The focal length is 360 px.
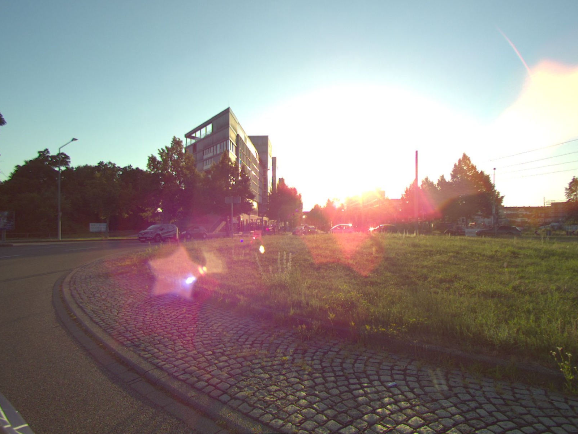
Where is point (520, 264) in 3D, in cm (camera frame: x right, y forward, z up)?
(599, 955, -118)

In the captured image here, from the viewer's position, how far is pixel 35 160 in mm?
66027

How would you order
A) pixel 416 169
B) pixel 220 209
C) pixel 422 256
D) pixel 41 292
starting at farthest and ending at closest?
pixel 220 209 → pixel 416 169 → pixel 422 256 → pixel 41 292

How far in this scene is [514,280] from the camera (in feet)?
23.3

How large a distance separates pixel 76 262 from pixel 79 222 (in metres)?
58.5

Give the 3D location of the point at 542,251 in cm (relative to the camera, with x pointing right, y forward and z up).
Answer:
(847, 1236, -111)

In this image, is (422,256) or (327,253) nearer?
(422,256)

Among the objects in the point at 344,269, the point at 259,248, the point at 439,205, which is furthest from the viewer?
the point at 439,205

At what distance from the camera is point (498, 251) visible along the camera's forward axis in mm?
12511

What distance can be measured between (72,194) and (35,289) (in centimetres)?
7117

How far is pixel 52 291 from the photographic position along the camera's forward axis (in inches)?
306

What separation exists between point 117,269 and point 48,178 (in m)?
65.8

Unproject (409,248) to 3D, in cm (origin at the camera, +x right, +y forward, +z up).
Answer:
(478, 1455, -122)

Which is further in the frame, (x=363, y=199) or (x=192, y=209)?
(x=363, y=199)

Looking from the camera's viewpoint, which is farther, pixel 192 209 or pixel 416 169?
pixel 192 209

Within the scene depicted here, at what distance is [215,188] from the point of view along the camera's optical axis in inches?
2018

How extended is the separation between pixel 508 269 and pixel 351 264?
3.61 meters

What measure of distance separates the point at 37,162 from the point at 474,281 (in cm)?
7957

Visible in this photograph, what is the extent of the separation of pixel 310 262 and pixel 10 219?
53033 mm

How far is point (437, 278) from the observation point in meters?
7.50

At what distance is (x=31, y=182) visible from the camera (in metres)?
57.6

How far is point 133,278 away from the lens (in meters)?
8.87

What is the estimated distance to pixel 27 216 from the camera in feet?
163
